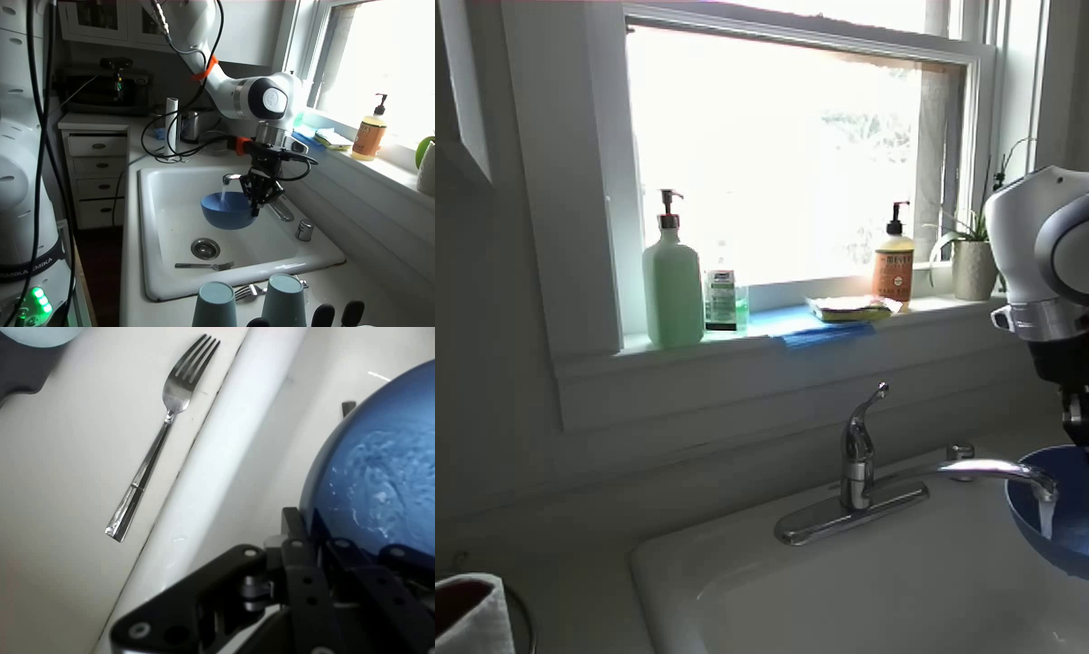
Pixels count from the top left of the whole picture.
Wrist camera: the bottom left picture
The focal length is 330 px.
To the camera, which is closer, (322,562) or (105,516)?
(322,562)

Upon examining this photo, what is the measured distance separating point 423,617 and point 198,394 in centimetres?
25.8

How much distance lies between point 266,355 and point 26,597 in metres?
0.327

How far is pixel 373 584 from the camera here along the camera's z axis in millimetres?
93

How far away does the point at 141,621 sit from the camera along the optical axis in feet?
0.294

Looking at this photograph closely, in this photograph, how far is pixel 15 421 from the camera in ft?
1.116

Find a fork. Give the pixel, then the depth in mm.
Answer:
(162, 436), 307 mm

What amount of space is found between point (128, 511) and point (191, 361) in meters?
0.149

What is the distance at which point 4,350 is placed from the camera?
0.995ft

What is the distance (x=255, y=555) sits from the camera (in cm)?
11.8

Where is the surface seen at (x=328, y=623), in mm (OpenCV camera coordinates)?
(26, 31, 76)

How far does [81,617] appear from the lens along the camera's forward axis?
13.12 inches

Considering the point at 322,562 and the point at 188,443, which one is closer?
the point at 322,562

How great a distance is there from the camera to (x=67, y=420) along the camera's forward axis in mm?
328

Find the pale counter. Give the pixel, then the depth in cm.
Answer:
[61,486], 33.3 cm

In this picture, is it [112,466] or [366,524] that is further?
[112,466]

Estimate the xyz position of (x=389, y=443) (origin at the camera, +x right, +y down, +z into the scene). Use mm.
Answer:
(87, -23, 162)

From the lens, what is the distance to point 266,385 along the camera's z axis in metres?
0.282

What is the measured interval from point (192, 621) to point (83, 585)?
0.909ft
